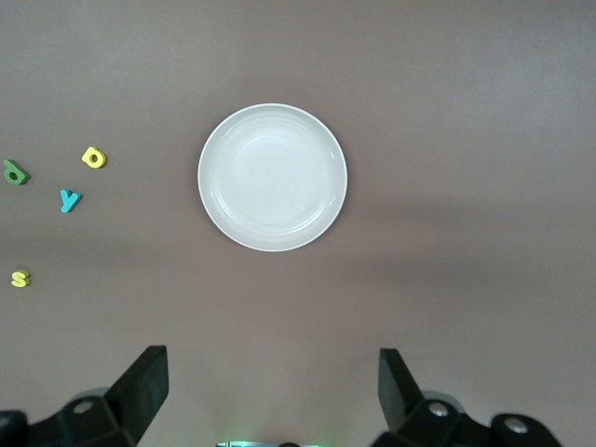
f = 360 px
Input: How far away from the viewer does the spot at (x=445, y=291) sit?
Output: The spot at (x=445, y=291) appears at a camera distance of 556 millimetres.
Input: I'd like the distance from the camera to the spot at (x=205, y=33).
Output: The spot at (x=205, y=33) lies at roughly 450 millimetres from the camera.
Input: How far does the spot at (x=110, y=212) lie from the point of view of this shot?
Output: From the lens, the spot at (x=110, y=212) is about 514 millimetres away.
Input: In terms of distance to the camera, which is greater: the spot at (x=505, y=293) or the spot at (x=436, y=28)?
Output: Of the spot at (x=505, y=293) and the spot at (x=436, y=28), the more distant from the viewpoint is the spot at (x=505, y=293).
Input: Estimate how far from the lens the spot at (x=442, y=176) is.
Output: From where the picture was taken, the spot at (x=442, y=176) is about 506 millimetres away.
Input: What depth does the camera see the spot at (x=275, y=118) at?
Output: The photo places the spot at (x=275, y=118) at a depth of 470 millimetres.
